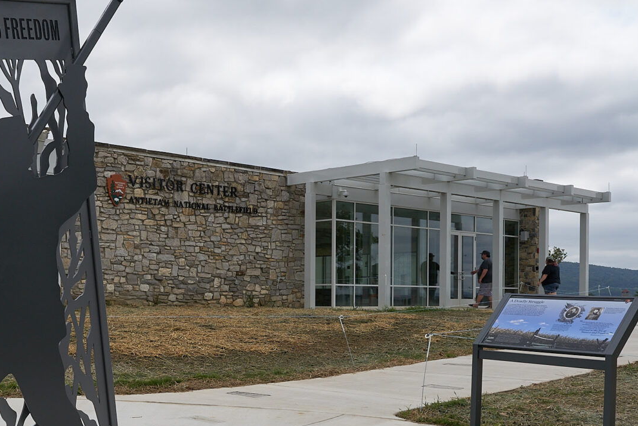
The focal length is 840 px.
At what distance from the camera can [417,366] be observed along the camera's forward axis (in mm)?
13245

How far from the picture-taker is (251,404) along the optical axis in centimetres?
887

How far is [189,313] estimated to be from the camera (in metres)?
20.5

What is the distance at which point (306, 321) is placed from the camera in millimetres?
19479

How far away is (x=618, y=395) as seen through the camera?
11075mm

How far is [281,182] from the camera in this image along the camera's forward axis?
92.4 feet

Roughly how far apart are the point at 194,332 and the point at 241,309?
7.47m

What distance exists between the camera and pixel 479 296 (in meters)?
27.3

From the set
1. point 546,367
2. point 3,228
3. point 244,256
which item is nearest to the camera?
point 3,228

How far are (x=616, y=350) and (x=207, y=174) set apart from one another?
19395mm

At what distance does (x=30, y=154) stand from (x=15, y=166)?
12cm

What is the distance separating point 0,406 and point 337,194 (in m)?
24.5

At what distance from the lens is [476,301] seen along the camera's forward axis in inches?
1093

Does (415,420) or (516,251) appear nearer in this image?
(415,420)

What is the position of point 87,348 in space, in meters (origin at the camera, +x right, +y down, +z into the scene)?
(-1.43, 0.84, 5.05)

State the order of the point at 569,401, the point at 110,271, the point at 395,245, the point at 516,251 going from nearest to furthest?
the point at 569,401, the point at 110,271, the point at 395,245, the point at 516,251

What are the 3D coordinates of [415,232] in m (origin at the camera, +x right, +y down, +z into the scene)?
(3.46, 0.74, 32.43)

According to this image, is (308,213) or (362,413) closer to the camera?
(362,413)

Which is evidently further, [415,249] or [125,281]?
[415,249]

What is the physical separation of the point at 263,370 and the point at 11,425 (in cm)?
812

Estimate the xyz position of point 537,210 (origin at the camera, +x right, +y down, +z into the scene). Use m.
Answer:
(8.64, -0.04, 36.45)

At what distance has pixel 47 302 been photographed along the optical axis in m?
4.73

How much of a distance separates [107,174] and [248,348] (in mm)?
9066
